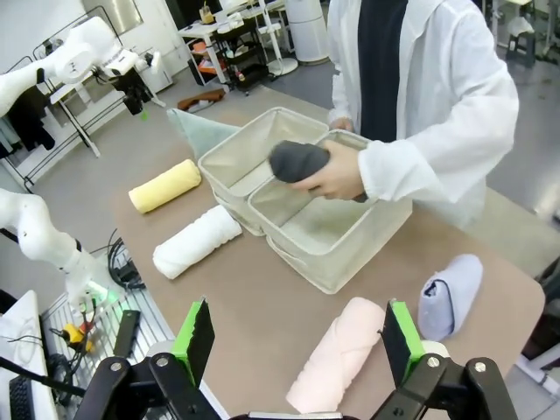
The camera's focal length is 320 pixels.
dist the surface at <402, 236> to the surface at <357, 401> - 350 mm
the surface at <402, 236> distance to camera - 649 mm
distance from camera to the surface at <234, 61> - 2799 mm
